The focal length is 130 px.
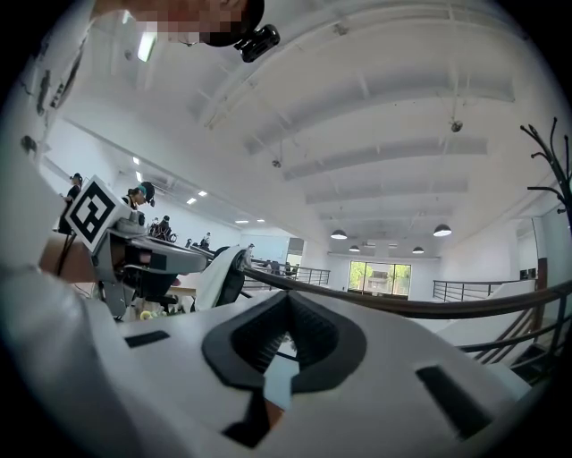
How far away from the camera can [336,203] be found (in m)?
4.619

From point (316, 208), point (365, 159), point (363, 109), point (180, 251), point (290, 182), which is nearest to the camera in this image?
point (180, 251)

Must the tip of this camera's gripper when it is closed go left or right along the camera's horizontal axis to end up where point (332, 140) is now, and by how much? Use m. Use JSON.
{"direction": "right", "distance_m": 0.953}

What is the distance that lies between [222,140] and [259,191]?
1616 millimetres

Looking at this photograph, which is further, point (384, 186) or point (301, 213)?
point (301, 213)

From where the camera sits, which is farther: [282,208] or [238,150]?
[282,208]

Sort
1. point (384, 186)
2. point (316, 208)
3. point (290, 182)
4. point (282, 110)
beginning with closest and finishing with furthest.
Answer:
1. point (282, 110)
2. point (384, 186)
3. point (290, 182)
4. point (316, 208)

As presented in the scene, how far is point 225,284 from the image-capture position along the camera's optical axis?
2.537 ft

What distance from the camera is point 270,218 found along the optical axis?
4.156 m

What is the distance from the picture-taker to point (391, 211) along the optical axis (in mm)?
4004

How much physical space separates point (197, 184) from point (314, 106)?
2.758 metres

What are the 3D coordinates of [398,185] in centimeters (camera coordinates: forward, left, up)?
(312.1, -311.5, 112.7)

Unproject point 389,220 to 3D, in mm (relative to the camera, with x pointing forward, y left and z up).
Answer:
(4390, -3804, 183)

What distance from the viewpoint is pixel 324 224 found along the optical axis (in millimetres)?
6048

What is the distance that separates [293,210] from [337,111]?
327.8cm

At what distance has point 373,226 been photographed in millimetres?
5045

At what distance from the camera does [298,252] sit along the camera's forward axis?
5.865 metres

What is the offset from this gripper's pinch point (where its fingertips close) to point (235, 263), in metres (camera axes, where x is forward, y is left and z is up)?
(0.724, 0.337, -0.196)

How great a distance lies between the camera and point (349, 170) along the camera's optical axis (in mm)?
3223

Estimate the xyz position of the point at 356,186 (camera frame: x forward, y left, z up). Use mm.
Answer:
(3735, -2048, 1172)

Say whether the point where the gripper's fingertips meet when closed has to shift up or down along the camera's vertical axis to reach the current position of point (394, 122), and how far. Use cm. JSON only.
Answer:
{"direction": "up", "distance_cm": 192.5}

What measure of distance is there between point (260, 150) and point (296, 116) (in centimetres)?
117.8

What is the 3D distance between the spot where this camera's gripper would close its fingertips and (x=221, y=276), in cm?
84.0

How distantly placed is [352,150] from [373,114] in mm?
988

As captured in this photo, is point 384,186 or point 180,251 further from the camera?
point 384,186

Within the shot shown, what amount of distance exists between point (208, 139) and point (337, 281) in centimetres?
729.1

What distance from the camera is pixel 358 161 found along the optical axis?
2.798 metres
